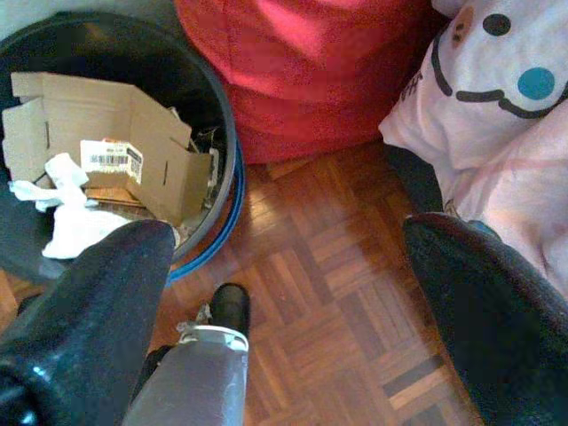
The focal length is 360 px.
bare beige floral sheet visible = No.
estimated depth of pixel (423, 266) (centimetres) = 9
